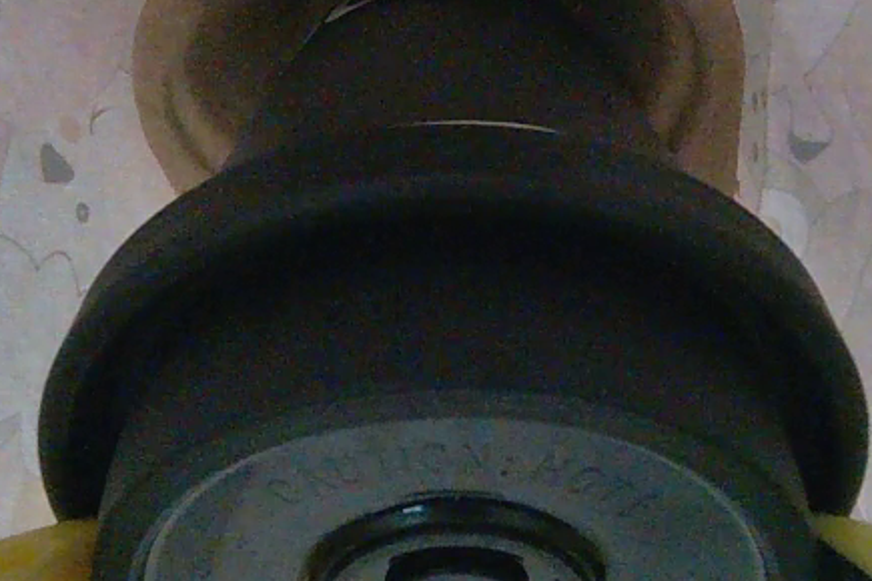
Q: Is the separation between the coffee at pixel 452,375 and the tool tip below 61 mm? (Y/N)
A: Y
